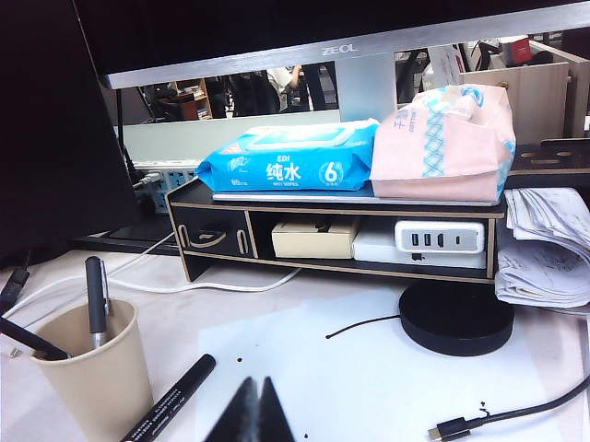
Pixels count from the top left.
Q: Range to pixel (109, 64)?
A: The camera sees pixel (109, 64) at a depth of 52.9 cm.
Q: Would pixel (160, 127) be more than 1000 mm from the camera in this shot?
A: no
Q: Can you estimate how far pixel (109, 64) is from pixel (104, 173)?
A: Going straight from pixel (104, 173) to pixel (109, 64) covers 14.2 cm.
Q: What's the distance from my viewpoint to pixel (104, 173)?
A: Pixel (104, 173) has a depth from the camera of 57.6 cm.
